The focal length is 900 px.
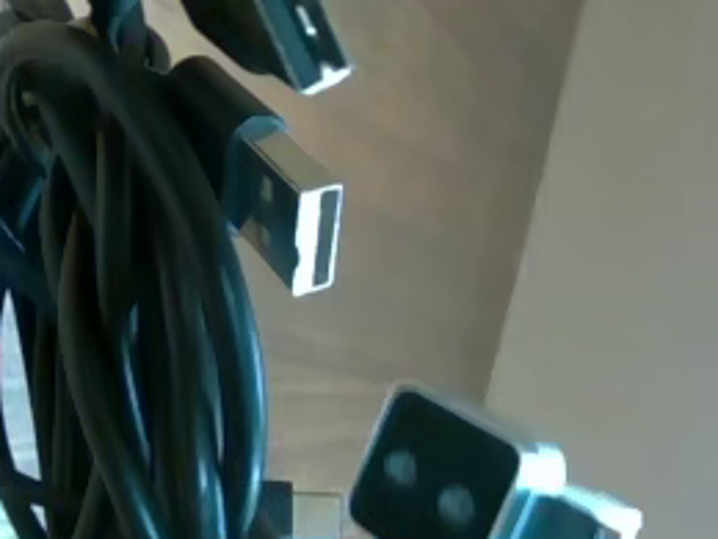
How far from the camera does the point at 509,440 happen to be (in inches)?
8.83

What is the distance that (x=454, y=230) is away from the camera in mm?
716

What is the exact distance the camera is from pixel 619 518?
0.234 metres

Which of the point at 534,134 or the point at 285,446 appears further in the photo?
the point at 534,134

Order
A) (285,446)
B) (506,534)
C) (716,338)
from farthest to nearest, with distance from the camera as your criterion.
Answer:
1. (716,338)
2. (285,446)
3. (506,534)

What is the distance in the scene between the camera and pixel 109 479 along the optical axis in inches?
3.34

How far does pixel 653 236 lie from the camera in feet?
2.757

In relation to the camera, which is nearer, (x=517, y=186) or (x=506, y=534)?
(x=506, y=534)

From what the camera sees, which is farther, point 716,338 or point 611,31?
point 611,31

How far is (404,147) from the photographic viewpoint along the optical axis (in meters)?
0.610

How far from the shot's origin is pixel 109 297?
0.093 metres

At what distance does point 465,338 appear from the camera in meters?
0.795

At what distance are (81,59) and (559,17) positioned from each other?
0.778m

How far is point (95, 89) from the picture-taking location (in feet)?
0.336

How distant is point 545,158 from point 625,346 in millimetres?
184

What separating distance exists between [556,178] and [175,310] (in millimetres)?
816

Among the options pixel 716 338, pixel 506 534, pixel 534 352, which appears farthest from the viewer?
pixel 534 352

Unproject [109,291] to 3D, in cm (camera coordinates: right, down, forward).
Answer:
(-2.7, 0.2, 9.3)

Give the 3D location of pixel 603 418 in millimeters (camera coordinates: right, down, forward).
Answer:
(208, 129, 838)

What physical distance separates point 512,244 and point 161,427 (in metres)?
0.776

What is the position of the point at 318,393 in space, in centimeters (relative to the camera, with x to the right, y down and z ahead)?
(-2.7, 7.9, 58.0)

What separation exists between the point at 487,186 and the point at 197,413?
68.8 cm

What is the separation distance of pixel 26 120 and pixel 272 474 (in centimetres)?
46.4
